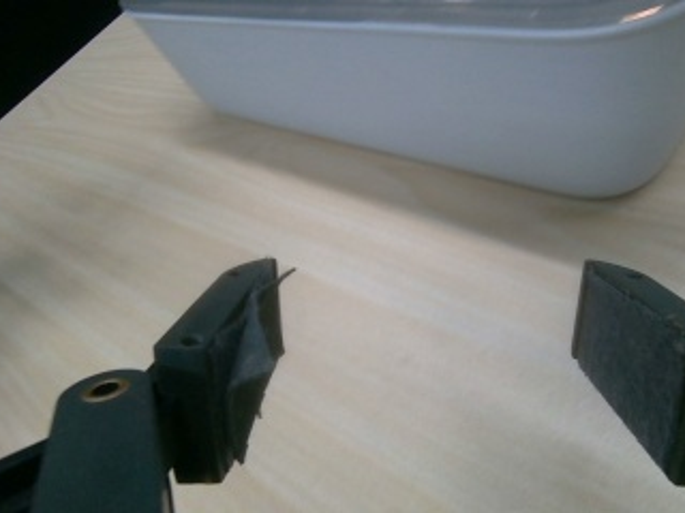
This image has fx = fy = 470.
Guess how far the spot at <118, 287> is from the lens. Report lengths in millimetres. Number only.
Answer: 267
Guess how far the spot at <234, 199> is from the lens. Report lengths in millimetres. Number only.
Answer: 272
Guess how far the spot at <322, 236> is from the lens. Report lengths in millimetres. Number only.
Answer: 231
Guess how far the spot at <135, 308> is from the lens. Report lengths in millimetres. Number only.
Answer: 253
Guess how far the spot at <232, 407> is from the lens. Report lengths in millimetres. Number only.
Answer: 75
Guess how far the spot at <450, 50> is from the lens. Report lengths in millimetres. Number only.
Answer: 158
How far is the spot at <606, 488> from where the picture was taken? Report lengths in millimetres. Number only.
Answer: 132
